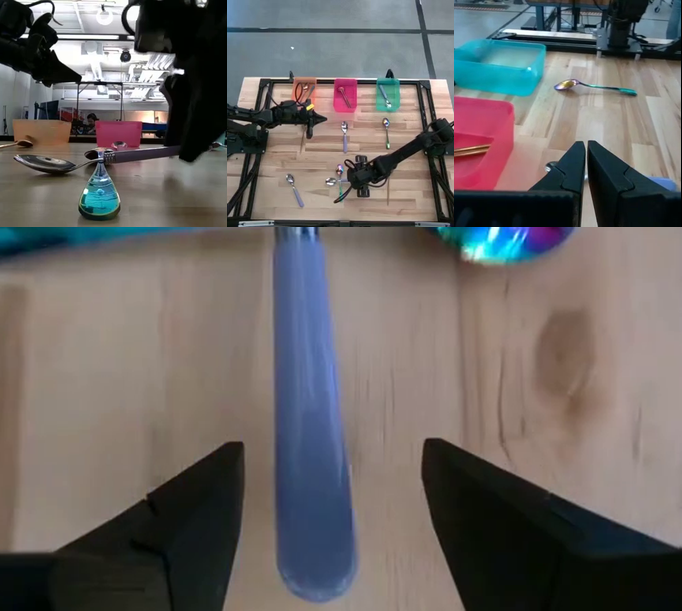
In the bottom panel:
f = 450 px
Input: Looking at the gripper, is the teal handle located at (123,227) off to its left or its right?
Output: left
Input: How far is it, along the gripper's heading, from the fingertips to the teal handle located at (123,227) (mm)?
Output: 37
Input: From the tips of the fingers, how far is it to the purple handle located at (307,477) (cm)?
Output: 1.1
